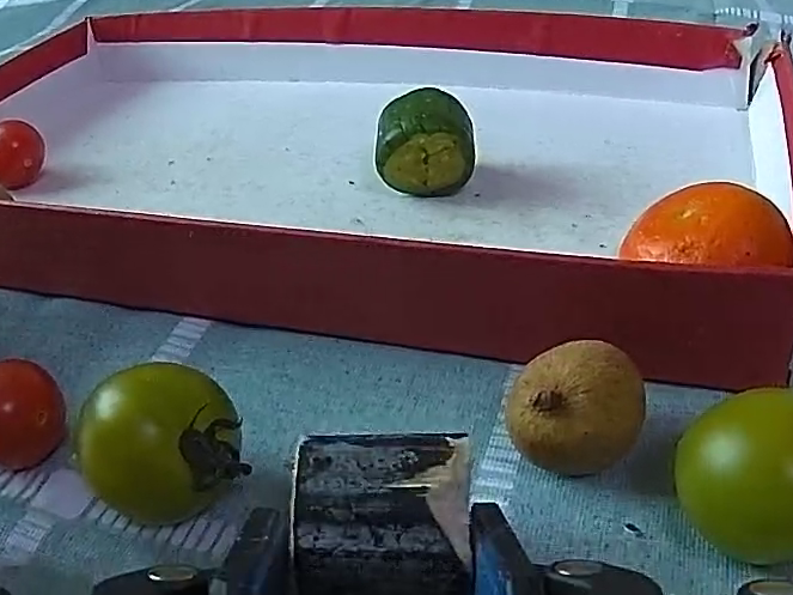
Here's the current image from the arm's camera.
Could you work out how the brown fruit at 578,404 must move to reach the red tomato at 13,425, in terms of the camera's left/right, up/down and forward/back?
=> Left 0.123 m / down 0.007 m / forward 0.016 m.
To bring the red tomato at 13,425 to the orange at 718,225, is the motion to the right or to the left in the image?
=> Right.
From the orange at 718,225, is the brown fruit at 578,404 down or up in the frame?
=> Down.
